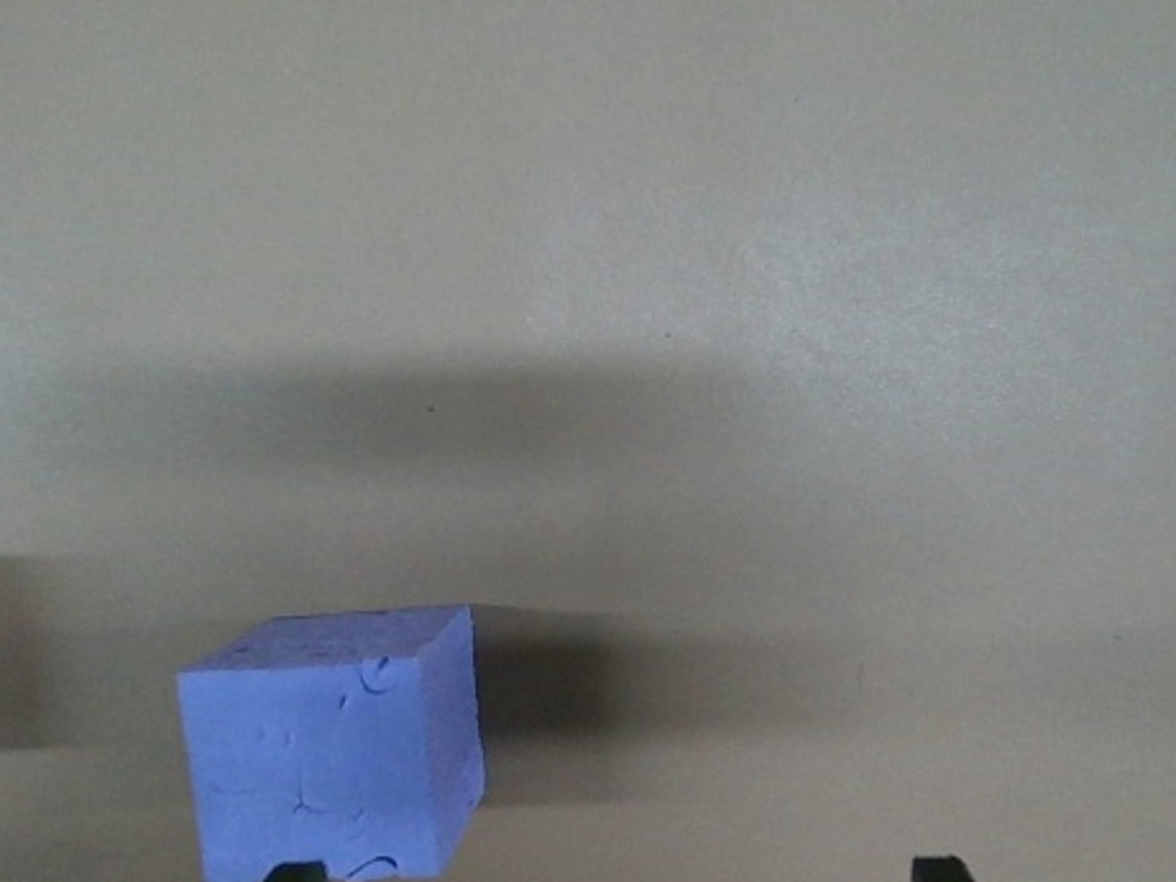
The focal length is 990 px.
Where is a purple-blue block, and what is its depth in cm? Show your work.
Pixel: (333, 722)
Edge pixels: (189, 758), (477, 738)
Span in pixels = sqrt((477 - 189)**2 + (758 - 738)**2) = 289 px
Physical span ~ 7.8 cm
Depth = focal length * physical span / span in pixels = 990 * 7.8 / 289 = 26.7 cm
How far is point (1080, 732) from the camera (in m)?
0.314
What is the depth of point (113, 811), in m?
0.314
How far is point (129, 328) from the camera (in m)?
0.293
